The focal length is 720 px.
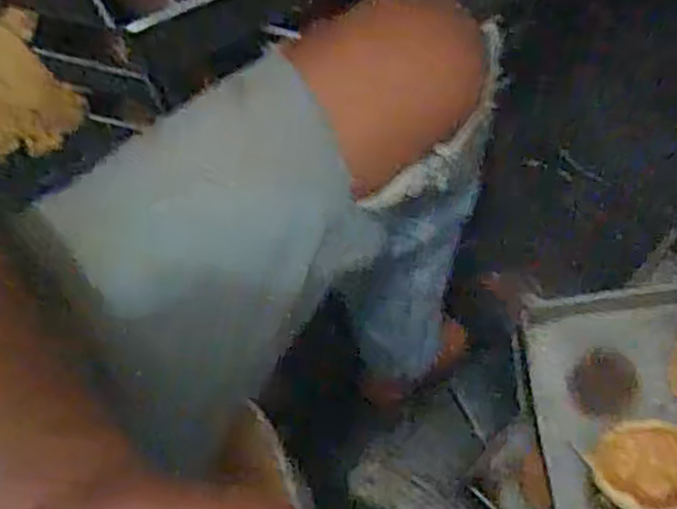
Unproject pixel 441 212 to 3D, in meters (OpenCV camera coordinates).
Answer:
(0.084, -0.034, 0.582)

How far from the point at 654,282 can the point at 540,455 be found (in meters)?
0.227

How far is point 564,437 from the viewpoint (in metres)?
0.758

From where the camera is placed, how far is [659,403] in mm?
737

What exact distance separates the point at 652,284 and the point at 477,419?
0.245 m

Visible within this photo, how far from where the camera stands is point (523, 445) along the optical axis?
781mm

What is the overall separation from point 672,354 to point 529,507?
232mm

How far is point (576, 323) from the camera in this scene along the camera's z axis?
768mm

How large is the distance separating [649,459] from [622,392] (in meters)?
0.091

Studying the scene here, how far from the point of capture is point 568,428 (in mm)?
758

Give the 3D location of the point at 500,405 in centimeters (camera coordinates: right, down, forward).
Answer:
(18.6, 17.3, 79.5)

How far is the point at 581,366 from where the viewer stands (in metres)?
0.763

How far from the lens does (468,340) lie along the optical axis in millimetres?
801

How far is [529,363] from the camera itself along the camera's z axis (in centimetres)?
77.5

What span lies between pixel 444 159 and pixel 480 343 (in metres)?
0.357

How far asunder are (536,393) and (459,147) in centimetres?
38.4

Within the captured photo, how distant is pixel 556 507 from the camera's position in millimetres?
751

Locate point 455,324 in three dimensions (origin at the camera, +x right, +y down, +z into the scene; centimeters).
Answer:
(13.3, 7.9, 79.6)
